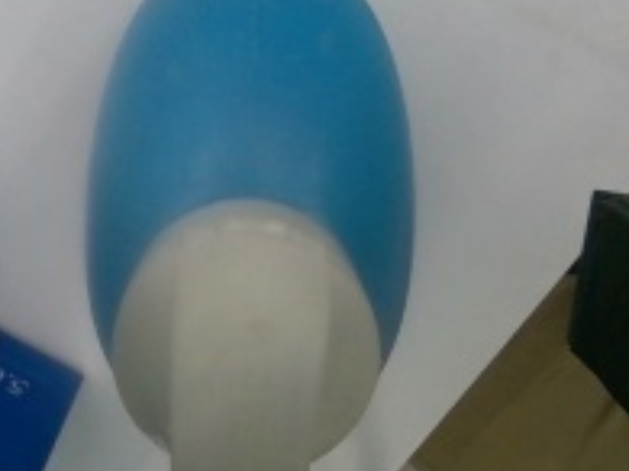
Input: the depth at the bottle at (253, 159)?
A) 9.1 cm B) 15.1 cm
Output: A
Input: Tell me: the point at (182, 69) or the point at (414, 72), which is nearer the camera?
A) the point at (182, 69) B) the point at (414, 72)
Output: A
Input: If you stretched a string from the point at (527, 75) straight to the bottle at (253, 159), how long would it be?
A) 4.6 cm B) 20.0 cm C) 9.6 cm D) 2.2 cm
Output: B
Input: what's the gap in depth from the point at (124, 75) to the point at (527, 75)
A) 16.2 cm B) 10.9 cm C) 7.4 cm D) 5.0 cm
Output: A
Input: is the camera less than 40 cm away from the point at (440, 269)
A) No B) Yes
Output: B
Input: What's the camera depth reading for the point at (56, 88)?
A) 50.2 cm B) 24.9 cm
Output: B
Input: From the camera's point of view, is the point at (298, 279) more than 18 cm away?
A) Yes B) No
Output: B
